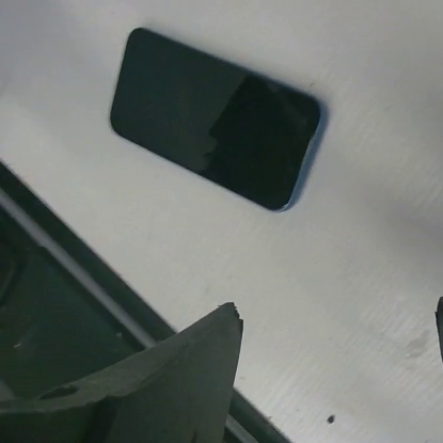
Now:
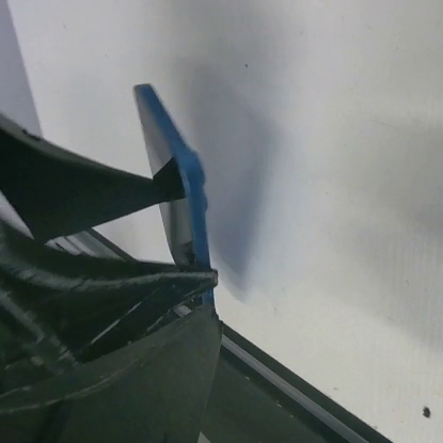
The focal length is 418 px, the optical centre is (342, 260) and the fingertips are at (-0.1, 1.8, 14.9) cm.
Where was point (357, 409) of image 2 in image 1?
[259, 402]
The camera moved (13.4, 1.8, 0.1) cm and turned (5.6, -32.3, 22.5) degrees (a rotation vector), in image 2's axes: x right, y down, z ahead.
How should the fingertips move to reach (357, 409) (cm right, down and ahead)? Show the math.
Same point in image 1: (259, 402)
Lens distortion: small
Without the rotation = (259, 402) rotated by (-5.6, 32.3, -22.5) degrees = (580, 438)
Shift in x = 580 - 357 = 223 px
Pixels from centre = 580 - 342 = 238 px
Depth = (focal length * move right - pixels from centre * move ahead) / shift = (418 * 13.4 - 238 * 0.1) / 223 = (5601.2 - 23.8) / 223 = 5577.4 / 223 = 25.0 cm
Right of the camera = (x - centre x) * depth / focal length = (357 - 342) * 25.0 / 418 = 0.9 cm
Down from the camera = (y - centre y) * depth / focal length = (409 - 260) * 25.0 / 418 = 8.9 cm
From the fingertips = (right, down, depth) - fingertips = (0.9, 8.9, 25.0) - (-0.1, 1.8, 14.9) = (1.0, 7.1, 10.1) cm
Between the fingers? no
